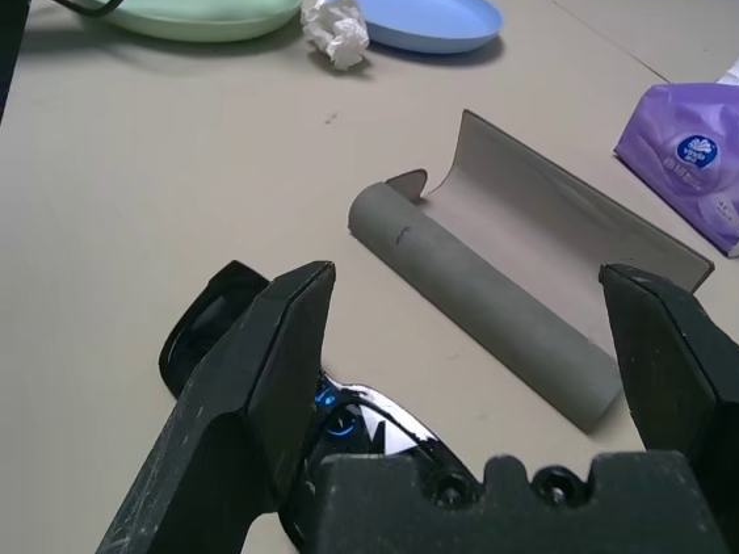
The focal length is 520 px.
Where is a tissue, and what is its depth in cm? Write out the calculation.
Location: (334, 22)
Edge pixels: (309, 41), (364, 23)
Apparent size = sqrt((364 - 309)**2 + (41 - 23)**2) = 58 px
Physical size ~ 4.7 cm
Distance = focal length * physical size / apparent size = 520 * 4.7 / 58 = 42.1 cm
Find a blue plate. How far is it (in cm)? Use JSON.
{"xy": [418, 12], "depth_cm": 53.3}
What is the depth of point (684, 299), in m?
0.10
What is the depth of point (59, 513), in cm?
15.2
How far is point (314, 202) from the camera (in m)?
0.28
